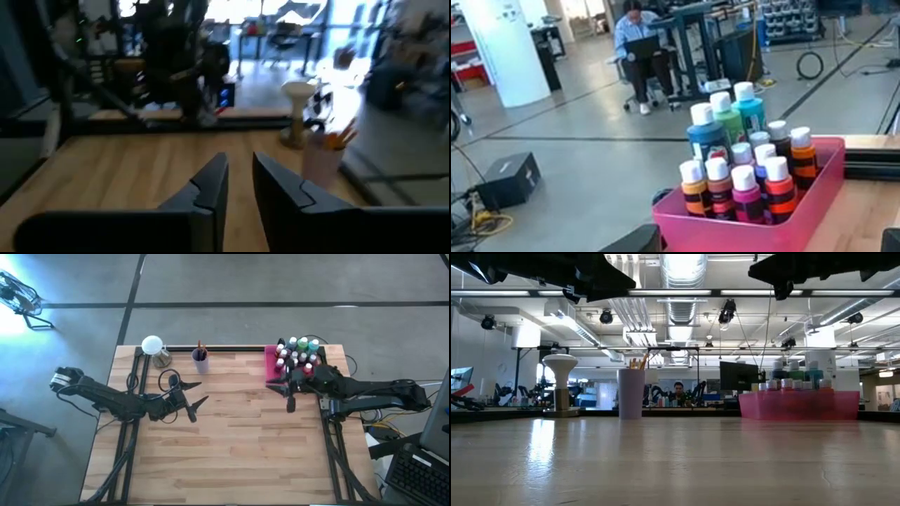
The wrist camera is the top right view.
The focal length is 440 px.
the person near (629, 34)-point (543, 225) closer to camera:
Point (543, 225).
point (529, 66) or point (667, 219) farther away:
Point (529, 66).
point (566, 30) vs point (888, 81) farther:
Point (566, 30).
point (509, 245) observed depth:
2.61 meters.
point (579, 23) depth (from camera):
6.20 meters.
